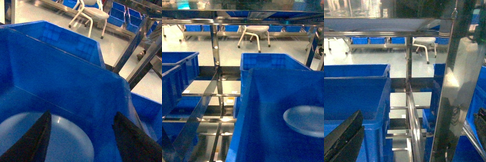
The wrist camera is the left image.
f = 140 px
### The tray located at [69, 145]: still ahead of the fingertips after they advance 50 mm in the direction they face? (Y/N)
Y

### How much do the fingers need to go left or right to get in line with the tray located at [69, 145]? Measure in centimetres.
left by 1.2

